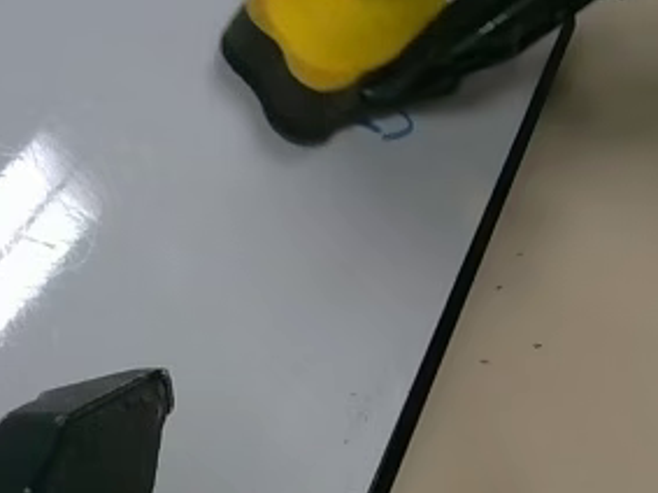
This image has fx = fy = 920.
### Which is the closer of the two, the spot located at (391, 124) or pixel (559, 426)?
pixel (559, 426)

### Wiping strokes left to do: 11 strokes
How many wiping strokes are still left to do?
11 strokes

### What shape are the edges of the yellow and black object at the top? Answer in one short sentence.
Its edges are wavy and rounded.

### Give the depth of pixel (31, 131) relative to the camera. No need to be exact.
0.19 meters

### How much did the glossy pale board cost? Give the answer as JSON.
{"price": null, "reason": "The photo can't show what the board cost"}

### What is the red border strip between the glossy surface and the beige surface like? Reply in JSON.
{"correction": "The border strip is black, not red", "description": "a thin, straight strip"}

